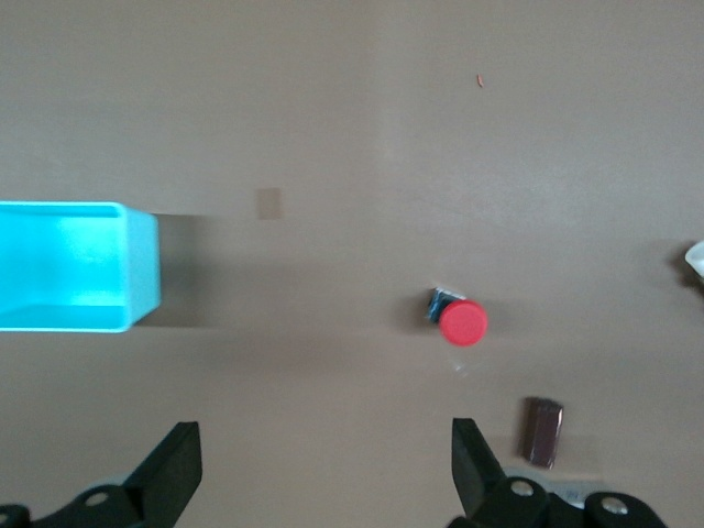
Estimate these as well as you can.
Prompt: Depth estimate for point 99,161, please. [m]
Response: 0.409 metres

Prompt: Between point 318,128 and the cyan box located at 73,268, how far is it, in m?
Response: 0.280 metres

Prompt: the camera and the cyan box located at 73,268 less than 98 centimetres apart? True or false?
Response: true

